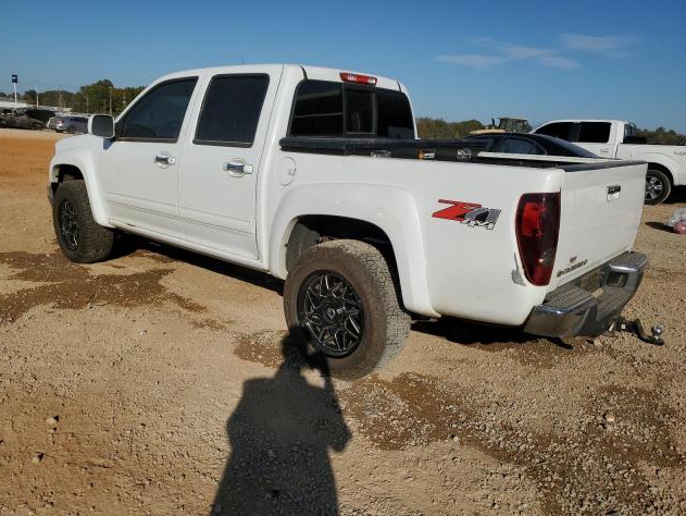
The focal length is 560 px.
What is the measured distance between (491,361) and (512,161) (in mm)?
1620

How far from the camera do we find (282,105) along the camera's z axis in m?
3.87

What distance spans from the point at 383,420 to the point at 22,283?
3814 millimetres

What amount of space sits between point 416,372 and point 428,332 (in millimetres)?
730

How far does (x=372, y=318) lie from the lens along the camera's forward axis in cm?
330

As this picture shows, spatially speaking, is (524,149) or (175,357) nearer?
(175,357)

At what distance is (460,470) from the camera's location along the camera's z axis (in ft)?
9.04

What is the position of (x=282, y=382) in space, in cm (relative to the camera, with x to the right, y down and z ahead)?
(-39, 79, 354)

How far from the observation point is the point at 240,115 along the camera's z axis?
4.09 meters

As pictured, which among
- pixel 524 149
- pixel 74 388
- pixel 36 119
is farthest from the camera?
pixel 36 119

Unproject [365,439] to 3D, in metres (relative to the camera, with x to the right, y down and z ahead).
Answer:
(0.12, 0.97, 2.97)

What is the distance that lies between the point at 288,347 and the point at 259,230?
874 mm

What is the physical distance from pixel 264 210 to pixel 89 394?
1589mm

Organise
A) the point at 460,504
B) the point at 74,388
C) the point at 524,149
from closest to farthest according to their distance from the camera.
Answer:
the point at 460,504, the point at 74,388, the point at 524,149

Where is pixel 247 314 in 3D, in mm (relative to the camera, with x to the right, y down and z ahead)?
(-801, 469, 4655)

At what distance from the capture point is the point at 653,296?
5.51 meters

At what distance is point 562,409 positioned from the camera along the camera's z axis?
3371 mm

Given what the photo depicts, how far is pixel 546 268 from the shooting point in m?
2.79

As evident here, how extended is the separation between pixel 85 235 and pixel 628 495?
5049mm

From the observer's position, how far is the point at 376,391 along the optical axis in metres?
3.48

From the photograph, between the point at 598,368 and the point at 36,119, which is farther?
the point at 36,119

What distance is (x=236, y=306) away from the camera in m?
4.82

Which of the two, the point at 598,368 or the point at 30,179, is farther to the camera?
the point at 30,179
